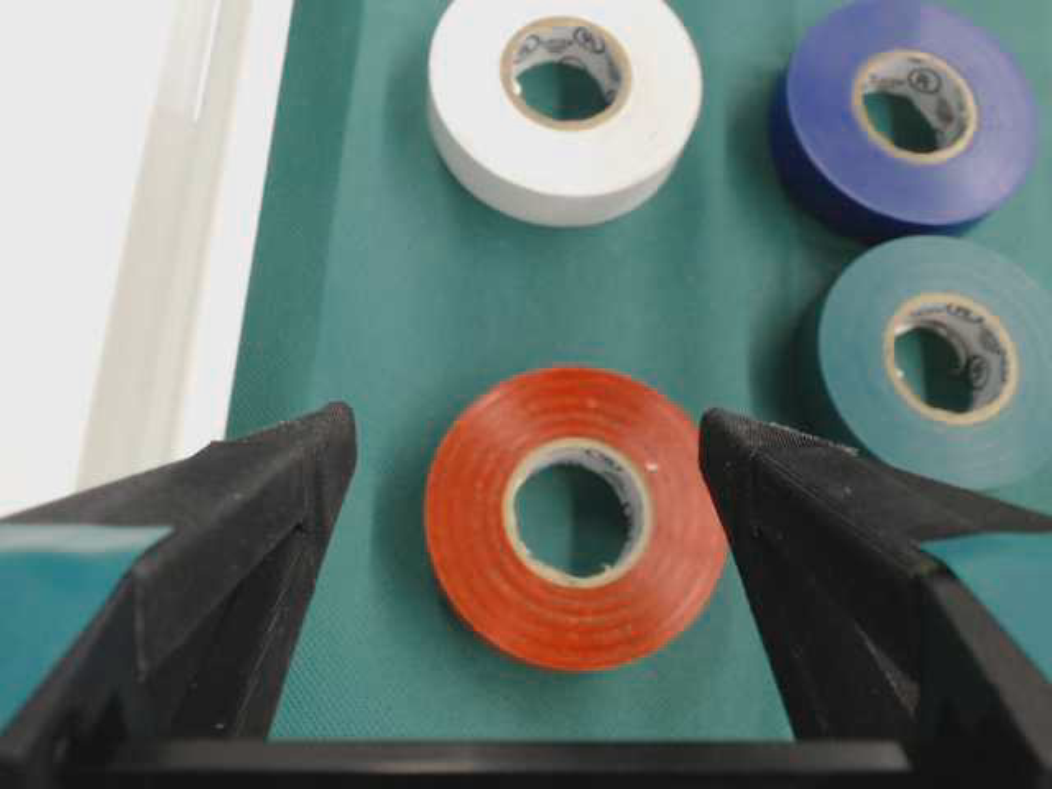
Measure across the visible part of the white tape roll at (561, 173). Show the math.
True size ≈ 7.2 cm
Edges: (431, 113), (699, 113)
Apparent size = 699 − 431 = 268 px
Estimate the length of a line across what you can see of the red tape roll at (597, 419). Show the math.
True size ≈ 7.2 cm
Edges: (534, 374), (608, 667)
Apparent size = √((608 − 534)² + (667 − 374)²) = 302 px
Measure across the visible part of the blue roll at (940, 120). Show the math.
True size ≈ 7.5 cm
Edges: (771, 120), (1038, 120)
Apparent size = 1038 − 771 = 267 px
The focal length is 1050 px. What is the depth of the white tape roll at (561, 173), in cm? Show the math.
Depth = focal length × true size / apparent size = 1050 × 7.2 / 268 = 28.2 cm
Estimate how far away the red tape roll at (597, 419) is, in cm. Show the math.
Depth = focal length × true size / apparent size = 1050 × 7.2 / 302 = 25.0 cm
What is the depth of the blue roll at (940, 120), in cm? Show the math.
Depth = focal length × true size / apparent size = 1050 × 7.5 / 267 = 29.5 cm
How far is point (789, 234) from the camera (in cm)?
29.8
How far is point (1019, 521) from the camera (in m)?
0.106
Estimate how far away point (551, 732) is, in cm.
25.1
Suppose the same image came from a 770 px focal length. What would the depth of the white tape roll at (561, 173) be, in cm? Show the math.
Depth = focal length × true size / apparent size = 770 × 7.2 / 268 = 20.7 cm
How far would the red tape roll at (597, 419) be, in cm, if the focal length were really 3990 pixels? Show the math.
Depth = focal length × true size / apparent size = 3990 × 7.2 / 302 = 95.1 cm
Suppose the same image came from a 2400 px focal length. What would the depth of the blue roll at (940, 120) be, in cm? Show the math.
Depth = focal length × true size / apparent size = 2400 × 7.5 / 267 = 67.4 cm
